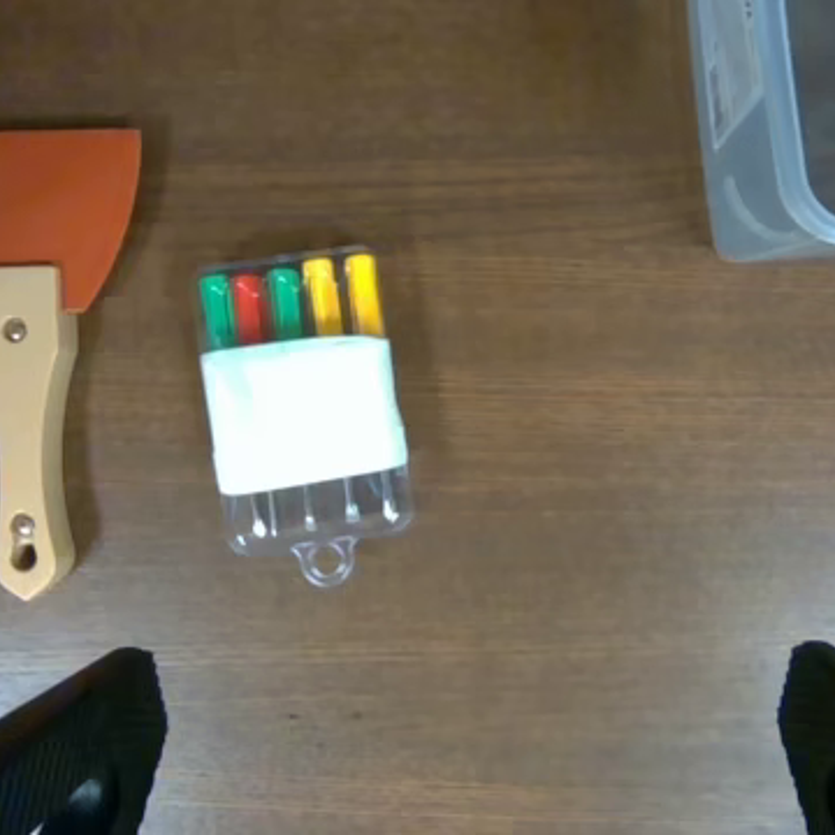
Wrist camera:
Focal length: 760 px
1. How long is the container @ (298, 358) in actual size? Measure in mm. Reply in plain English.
I'd put the container @ (298, 358) at 132 mm.
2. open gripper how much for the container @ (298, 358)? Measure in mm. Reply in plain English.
Looks like 69 mm.
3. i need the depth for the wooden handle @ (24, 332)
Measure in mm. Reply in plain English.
Roughly 289 mm.
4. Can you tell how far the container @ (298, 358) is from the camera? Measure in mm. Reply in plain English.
I'd estimate 277 mm.
